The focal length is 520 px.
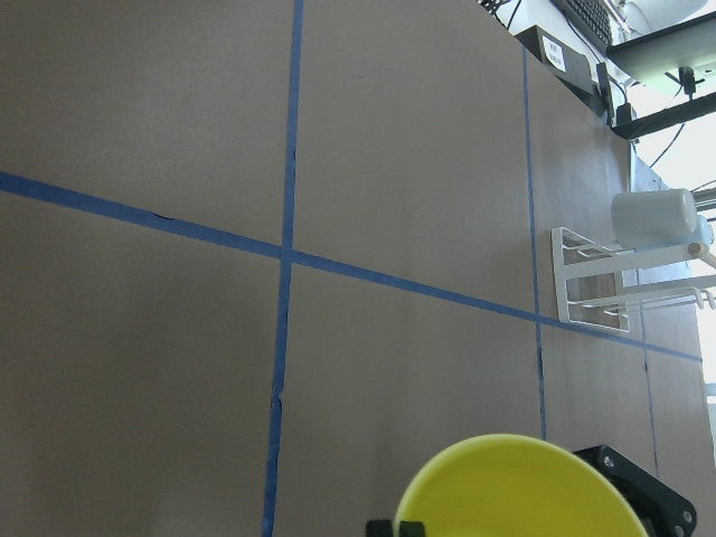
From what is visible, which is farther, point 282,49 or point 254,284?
point 282,49

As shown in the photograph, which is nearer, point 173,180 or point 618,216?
point 173,180

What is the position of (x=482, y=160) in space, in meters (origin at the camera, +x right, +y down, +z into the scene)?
(0.147, -0.131, 0.617)

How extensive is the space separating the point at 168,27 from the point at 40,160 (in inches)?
5.15

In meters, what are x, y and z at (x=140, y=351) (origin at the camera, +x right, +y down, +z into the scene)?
(-0.126, 0.047, 0.302)

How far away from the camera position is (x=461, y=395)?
51.6 centimetres

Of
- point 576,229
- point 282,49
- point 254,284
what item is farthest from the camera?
point 576,229

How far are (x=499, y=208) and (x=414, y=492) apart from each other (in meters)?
0.465

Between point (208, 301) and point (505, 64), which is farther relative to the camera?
point (505, 64)

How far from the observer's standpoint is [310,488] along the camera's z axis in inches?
14.56

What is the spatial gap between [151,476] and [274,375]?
0.100 meters

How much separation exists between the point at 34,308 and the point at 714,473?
1.349 metres

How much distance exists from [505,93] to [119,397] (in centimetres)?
59.8

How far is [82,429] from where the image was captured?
0.274 meters

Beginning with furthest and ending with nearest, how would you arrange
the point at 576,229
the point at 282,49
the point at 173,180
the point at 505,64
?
the point at 576,229 > the point at 505,64 > the point at 282,49 > the point at 173,180

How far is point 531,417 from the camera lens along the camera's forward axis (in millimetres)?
607

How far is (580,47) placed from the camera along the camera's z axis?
1.220 m

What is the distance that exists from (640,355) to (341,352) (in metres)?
0.708

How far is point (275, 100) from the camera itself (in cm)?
40.3

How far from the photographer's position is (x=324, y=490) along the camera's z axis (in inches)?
14.90

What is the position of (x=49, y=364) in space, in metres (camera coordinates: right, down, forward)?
(-0.159, 0.048, 0.268)

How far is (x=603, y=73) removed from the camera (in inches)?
44.95

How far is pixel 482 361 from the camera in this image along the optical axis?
55.1 centimetres
